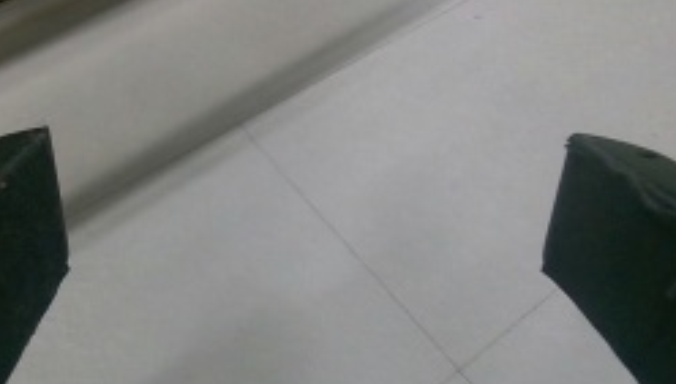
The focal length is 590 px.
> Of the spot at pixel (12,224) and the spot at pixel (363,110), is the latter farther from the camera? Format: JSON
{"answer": true}
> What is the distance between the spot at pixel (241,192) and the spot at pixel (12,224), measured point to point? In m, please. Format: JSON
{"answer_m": 0.088}
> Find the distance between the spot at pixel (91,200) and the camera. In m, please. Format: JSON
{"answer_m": 0.156}
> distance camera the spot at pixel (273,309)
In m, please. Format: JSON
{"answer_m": 0.145}
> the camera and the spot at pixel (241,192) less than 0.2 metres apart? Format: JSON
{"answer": true}
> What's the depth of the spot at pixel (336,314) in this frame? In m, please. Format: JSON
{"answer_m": 0.147}
